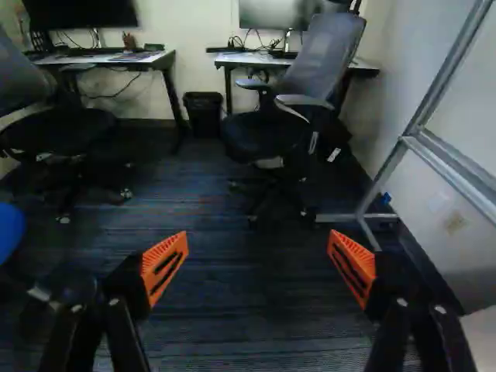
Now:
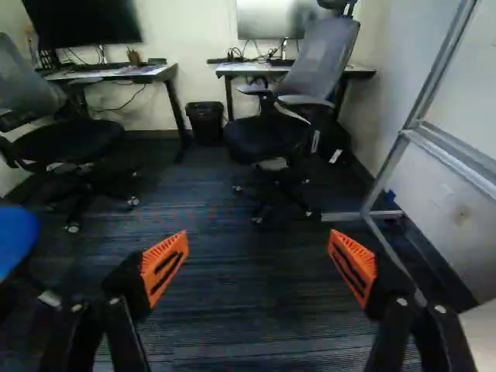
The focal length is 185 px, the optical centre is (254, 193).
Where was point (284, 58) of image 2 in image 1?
[286, 50]
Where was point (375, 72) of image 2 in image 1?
[379, 70]
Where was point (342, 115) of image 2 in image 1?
[343, 112]
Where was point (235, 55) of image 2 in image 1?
[235, 44]
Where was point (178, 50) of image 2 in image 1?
[177, 36]
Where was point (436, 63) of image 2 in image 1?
[443, 69]
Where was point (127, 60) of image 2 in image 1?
[122, 44]
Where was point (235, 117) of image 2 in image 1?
[234, 110]
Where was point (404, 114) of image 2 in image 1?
[406, 116]
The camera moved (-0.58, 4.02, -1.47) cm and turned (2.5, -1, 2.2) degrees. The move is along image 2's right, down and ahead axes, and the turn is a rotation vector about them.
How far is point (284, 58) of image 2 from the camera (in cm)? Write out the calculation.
In image 1: (286, 50)
Lens distortion: small
Without the rotation = (286, 50) rotated by (-2.5, 1, -2.2) degrees = (283, 61)
Shift in y = 61 - 58 = 3 px, too small to triangulate
Depth: about 170.8 cm
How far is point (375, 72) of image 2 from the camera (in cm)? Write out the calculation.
In image 1: (379, 70)
Lens distortion: small
Without the rotation = (379, 70) rotated by (-2.5, 1, -2.2) degrees = (376, 75)
Shift in y = 75 - 72 = 3 px, too small to triangulate
Depth: about 141.8 cm
